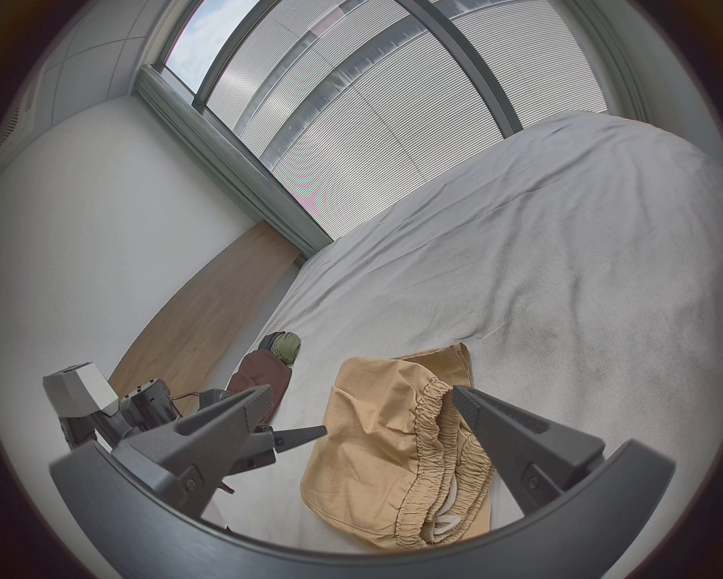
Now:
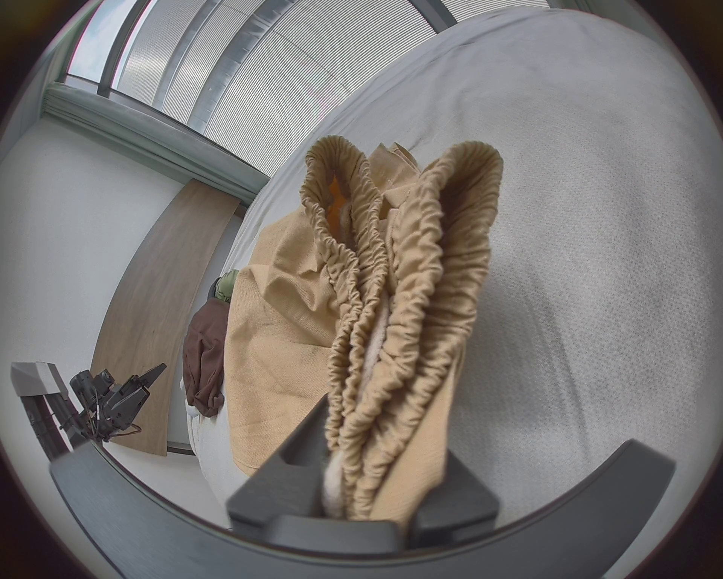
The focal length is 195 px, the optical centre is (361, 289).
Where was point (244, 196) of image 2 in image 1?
[304, 249]
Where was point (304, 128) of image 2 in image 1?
[371, 206]
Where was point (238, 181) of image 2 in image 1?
[302, 234]
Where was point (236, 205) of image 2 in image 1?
[296, 255]
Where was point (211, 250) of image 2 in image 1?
[266, 291]
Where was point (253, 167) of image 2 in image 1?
[317, 224]
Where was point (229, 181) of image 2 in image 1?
[295, 233]
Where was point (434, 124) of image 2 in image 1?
[488, 320]
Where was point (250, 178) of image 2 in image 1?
[313, 234]
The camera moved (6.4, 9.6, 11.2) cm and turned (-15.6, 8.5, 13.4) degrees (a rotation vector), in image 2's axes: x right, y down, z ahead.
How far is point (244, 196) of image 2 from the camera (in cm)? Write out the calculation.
In image 1: (304, 249)
Lens distortion: too large to triangulate
Estimated depth ≈ 112.9 cm
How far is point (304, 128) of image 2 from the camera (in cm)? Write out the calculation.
In image 1: (371, 206)
Lens distortion: too large to triangulate
Estimated depth ≈ 90.7 cm
